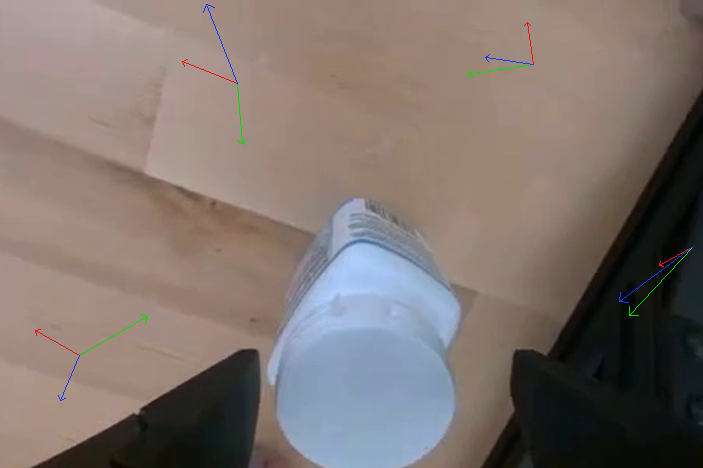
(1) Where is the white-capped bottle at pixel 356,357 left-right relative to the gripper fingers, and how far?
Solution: left: 0.8 cm
